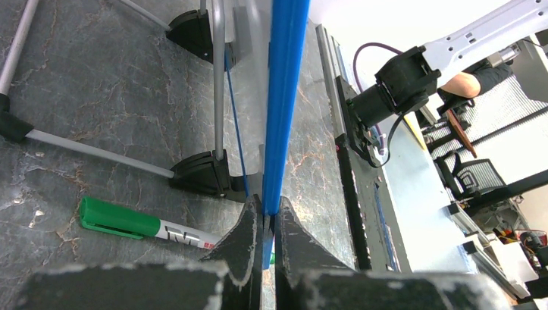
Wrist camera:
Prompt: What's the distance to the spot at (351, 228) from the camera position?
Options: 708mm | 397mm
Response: 397mm

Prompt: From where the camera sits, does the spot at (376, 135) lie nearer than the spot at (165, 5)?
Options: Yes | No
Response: No

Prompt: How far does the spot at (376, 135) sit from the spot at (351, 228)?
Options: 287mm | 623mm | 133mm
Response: 287mm

